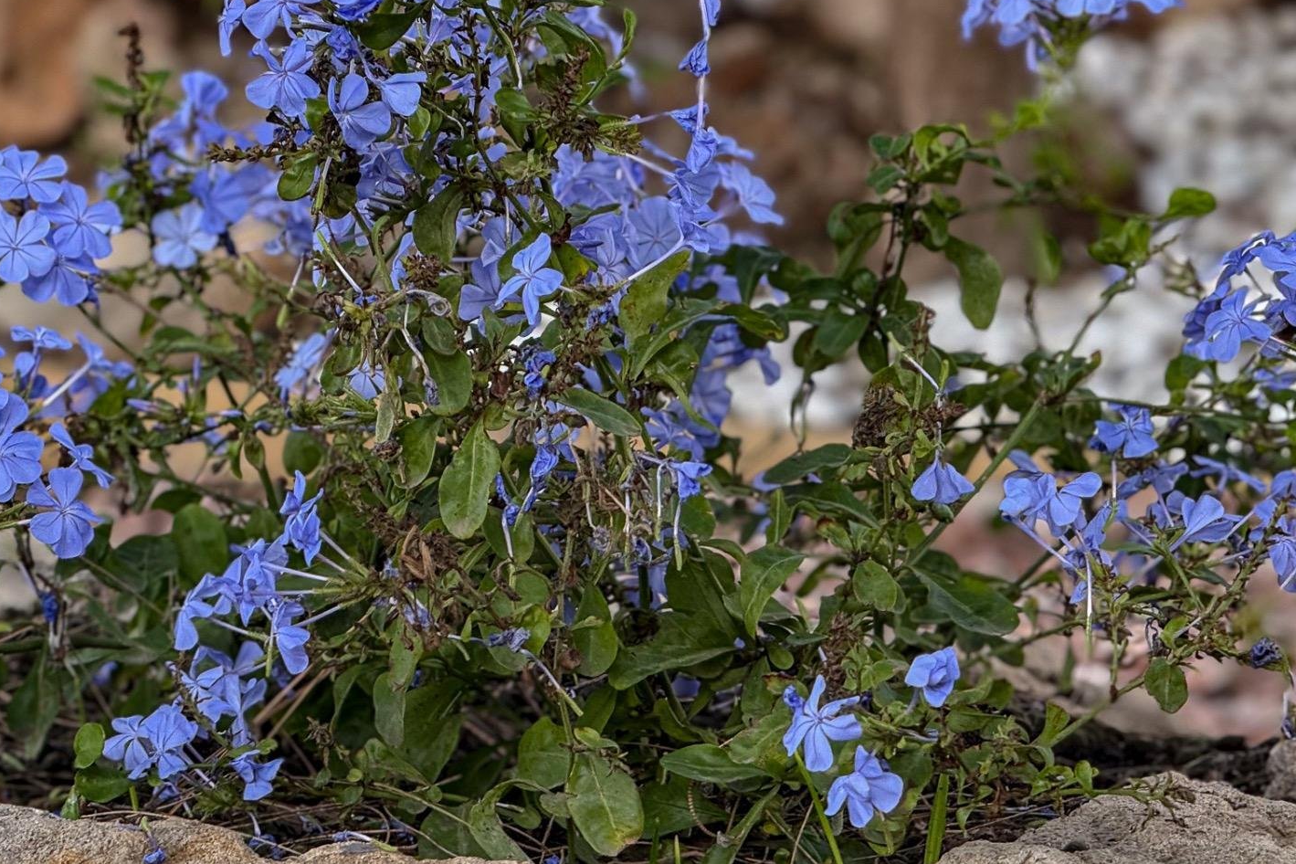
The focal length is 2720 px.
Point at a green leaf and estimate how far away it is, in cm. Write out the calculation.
Position in the image: (669, 648)
Edges: (609, 675), (716, 626)
Apparent span = √((716 - 609)² + (675 - 626)²) = 118 px
Actual span ≈ 4.5 cm
Distance = focal length · actual span / apparent span = 2720 · 4.5 / 118 = 103.7 cm
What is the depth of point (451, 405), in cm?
97.7
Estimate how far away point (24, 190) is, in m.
1.073
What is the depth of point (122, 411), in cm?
112.3
